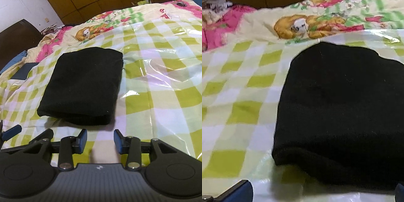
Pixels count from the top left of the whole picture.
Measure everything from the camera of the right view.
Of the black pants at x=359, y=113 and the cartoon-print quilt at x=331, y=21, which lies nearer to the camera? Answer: the black pants
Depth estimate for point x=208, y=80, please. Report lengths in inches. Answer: 20.4 inches
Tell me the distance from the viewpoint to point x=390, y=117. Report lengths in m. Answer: 0.223 meters
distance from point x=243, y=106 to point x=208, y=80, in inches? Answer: 7.8 inches
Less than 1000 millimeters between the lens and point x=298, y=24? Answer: yes
